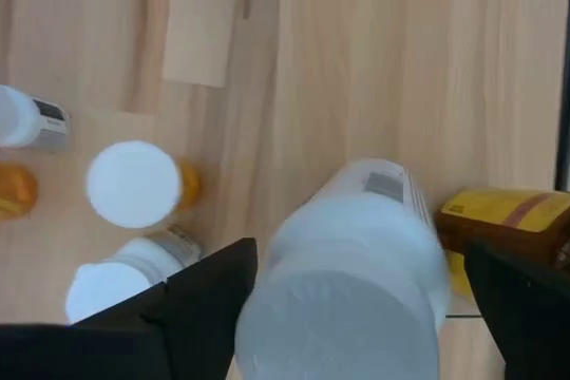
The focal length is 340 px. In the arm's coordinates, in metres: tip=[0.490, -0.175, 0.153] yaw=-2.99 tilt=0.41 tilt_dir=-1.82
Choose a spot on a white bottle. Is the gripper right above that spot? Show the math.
White bottle: at (350, 285)
Going straight down, the gripper lands at: (366, 250)
Error right in the image ≈ -0.014 m
Error up in the image ≈ -0.001 m
Image right, in the arm's axes = (cos(yaw), sin(yaw)) = (cos(-2.99), sin(-2.99)) = (-0.989, -0.151)
Image up, in the arm's axes = (-sin(yaw), cos(yaw)) = (0.151, -0.989)
Move = error right × image right + error up × image up = -0.014 × (-0.989, -0.151) + (-0.001) × (0.151, -0.989) = (0.014, 0.003) m
New position = tip + move = (0.490, -0.175) + (0.014, 0.003) = (0.504, -0.172) m
Distance to move = √(0.014² + 0.003²) = 0.014 m
Lined up (within 0.02 m)? 0.014 < 0.02, so yes
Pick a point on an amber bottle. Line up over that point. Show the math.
Amber bottle: at (546, 228)
Going straight down, the gripper lands at: (366, 250)
Error right in the image ≈ 0.078 m
Error up in the image ≈ 0.005 m
Image right, in the arm's axes = (cos(yaw), sin(yaw)) = (cos(-2.99), sin(-2.99)) = (-0.989, -0.151)
Image up, in the arm's axes = (-sin(yaw), cos(yaw)) = (0.151, -0.989)
Move = error right × image right + error up × image up = 0.078 × (-0.989, -0.151) + 0.005 × (0.151, -0.989) = (-0.076, -0.017) m
New position = tip + move = (0.490, -0.175) + (-0.076, -0.017) = (0.414, -0.192) m
Distance to move = √((-0.076)² + (-0.017)²) = 0.078 m
Lined up to begin with (within 0.02 m)? 0.078 ≥ 0.02, so no
